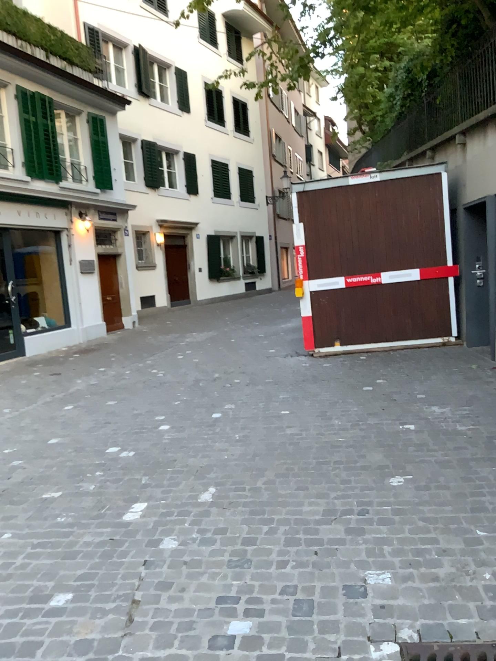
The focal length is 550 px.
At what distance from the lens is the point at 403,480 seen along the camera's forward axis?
10.8 ft

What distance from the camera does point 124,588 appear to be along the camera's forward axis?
2412mm

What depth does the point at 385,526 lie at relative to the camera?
2748mm

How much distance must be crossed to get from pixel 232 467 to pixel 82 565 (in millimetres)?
1361

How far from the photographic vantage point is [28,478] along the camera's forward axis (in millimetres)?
3998

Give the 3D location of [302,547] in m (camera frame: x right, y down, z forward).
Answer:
(0.26, 1.07, 2.62)

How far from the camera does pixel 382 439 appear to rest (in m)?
4.09

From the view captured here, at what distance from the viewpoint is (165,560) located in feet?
8.58

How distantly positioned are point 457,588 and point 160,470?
7.27 ft

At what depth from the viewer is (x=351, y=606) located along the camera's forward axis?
2.16m

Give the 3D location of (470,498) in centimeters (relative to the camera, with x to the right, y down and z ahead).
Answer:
(121, 95, 297)

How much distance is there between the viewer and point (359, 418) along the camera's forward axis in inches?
184

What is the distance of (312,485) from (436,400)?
2.04 meters

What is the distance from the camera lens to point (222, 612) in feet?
7.20

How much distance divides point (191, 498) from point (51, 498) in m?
0.96

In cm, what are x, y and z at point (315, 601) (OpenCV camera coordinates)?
(27, 112, 221)
